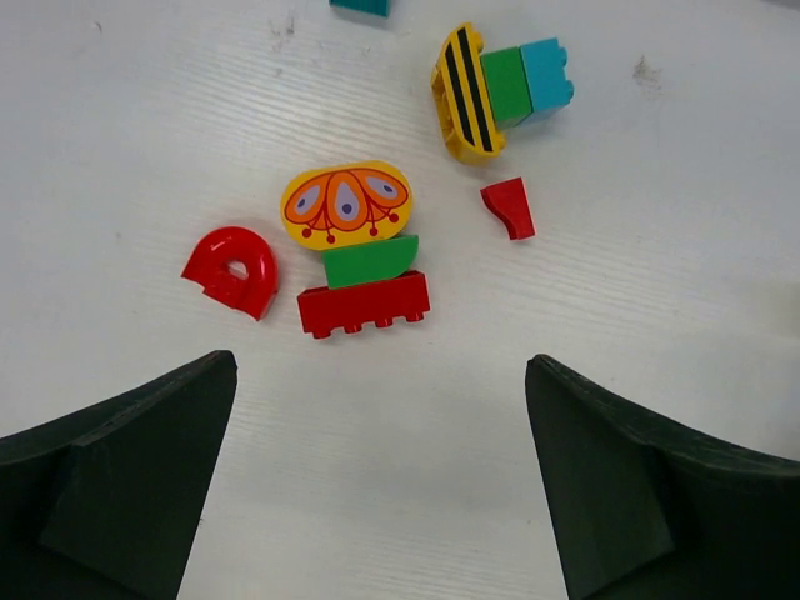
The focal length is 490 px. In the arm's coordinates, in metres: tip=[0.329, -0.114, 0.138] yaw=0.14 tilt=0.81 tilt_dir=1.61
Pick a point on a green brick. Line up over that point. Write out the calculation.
Green brick: pixel (504, 69)
Spot straight below the gripper: (363, 326)
Offset right in the picture ≈ 0.067 m
Offset up in the picture ≈ 0.124 m
Picture right, in the arm's axes = (cos(yaw), sin(yaw)) = (cos(0.14), sin(0.14)) = (0.990, 0.140)
Picture up, in the arm's axes = (-sin(yaw), cos(yaw)) = (-0.140, 0.990)
Move = offset right · picture right + offset up · picture up = 0.067 · (0.990, 0.140) + 0.124 · (-0.140, 0.990) = (0.049, 0.132) m
Goal = tip + move = (0.329, -0.114) + (0.049, 0.132) = (0.378, 0.018) m
Length of the move = √(0.049² + 0.132²) = 0.141 m
Already lined up (within 0.02 m)? 0.141 ≥ 0.02, so no
